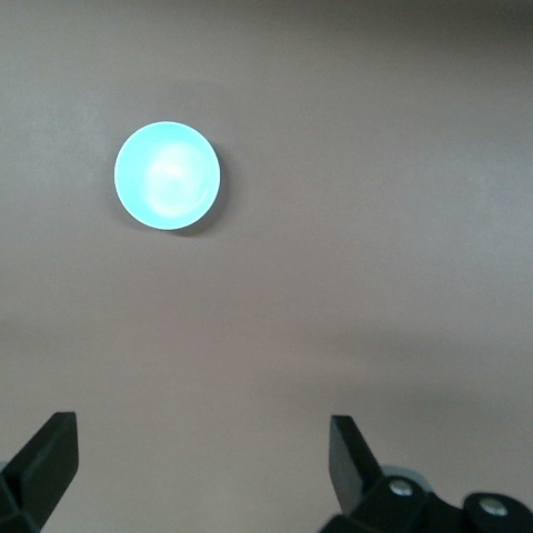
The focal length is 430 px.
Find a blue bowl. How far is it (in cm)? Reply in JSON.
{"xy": [166, 176], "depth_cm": 51.1}
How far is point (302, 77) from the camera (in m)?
0.508
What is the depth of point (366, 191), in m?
0.520
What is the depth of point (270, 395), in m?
0.552
